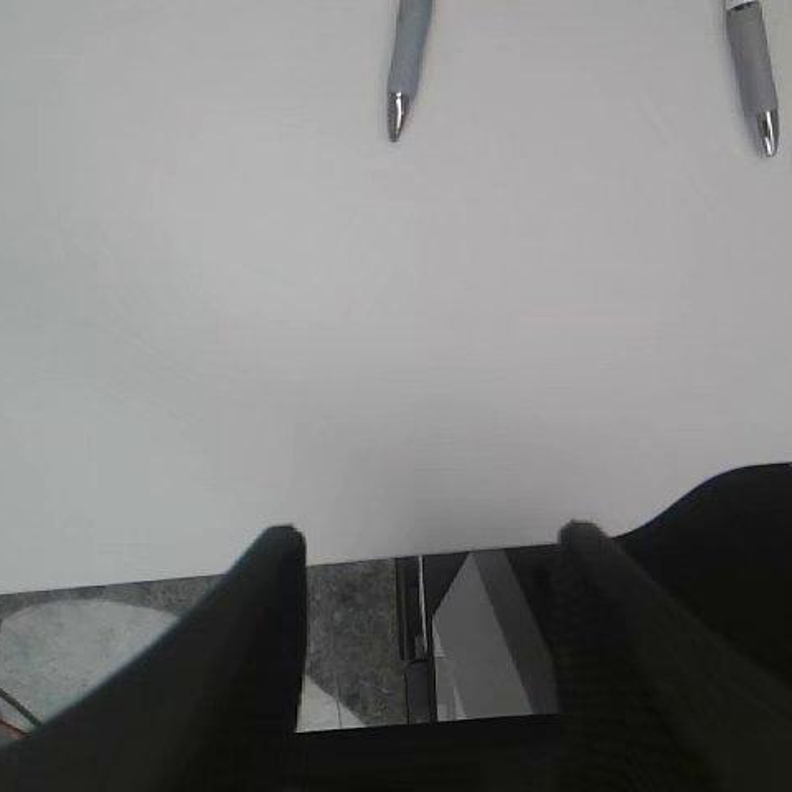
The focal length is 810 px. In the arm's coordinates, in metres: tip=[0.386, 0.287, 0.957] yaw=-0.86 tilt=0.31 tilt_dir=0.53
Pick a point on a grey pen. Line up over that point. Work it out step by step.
Grey pen: at (405, 91)
Where the gripper would land: (395, 422)
Gap right in the image: about 0.003 m
Gap up in the image: about 0.123 m
Image right, in the arm's axes = (cos(yaw), sin(yaw)) = (cos(-0.86), sin(-0.86)) = (0.652, -0.758)
Image up, in the arm's axes = (-sin(yaw), cos(yaw)) = (0.758, 0.652)
Move = gap right * image right + gap up * image up = 0.003 * (0.652, -0.758) + 0.123 * (0.758, 0.652) = (0.095, 0.078) m
Target = tip + move = (0.386, 0.287) + (0.095, 0.078) = (0.481, 0.365) m
Distance to move = sqrt(0.095^2 + 0.078^2) = 0.123 m
Lined up to begin with (within 0.02 m)? 0.123 >= 0.02, so no
